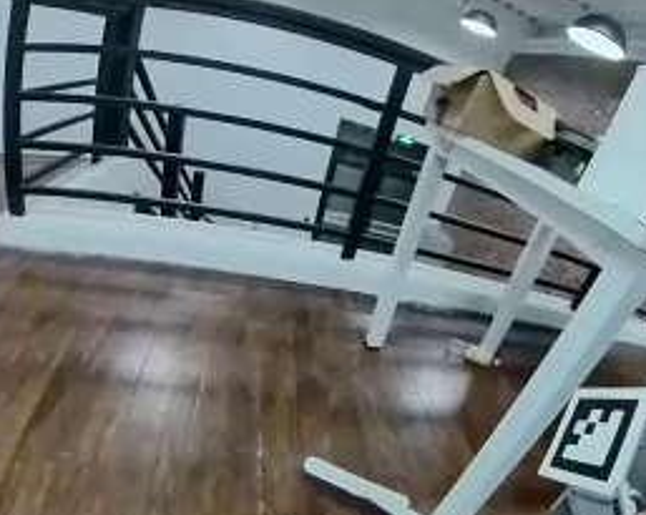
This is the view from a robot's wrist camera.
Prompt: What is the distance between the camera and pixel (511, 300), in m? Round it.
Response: Its depth is about 1.29 metres.

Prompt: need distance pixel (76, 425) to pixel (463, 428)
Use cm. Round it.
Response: I'd say 105 centimetres.

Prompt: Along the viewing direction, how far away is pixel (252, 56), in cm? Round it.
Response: It's about 490 centimetres away.

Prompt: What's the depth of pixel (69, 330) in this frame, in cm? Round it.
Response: Roughly 109 centimetres.

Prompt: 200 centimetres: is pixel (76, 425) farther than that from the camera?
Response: No

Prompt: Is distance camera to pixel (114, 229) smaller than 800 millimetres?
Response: No

